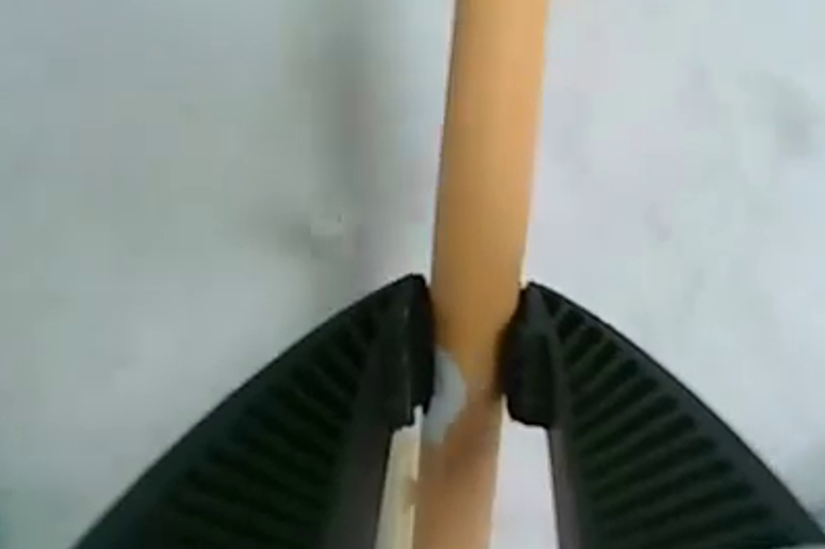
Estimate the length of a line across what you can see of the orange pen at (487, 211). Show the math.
Physical span ≈ 1.3 cm
Edges: (436, 208), (529, 215)
Apparent span = √((529 - 436)² + (215 - 208)²) = 93 px
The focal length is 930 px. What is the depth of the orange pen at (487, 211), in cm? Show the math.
Distance = focal length × physical span / apparent span = 930 × 1.3 / 93 = 13.0 cm
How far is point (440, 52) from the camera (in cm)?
14.6
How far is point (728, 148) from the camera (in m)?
0.147
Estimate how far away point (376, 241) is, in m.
0.153
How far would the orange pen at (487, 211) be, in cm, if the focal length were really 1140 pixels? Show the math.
Distance = focal length × physical span / apparent span = 1140 × 1.3 / 93 = 15.9 cm
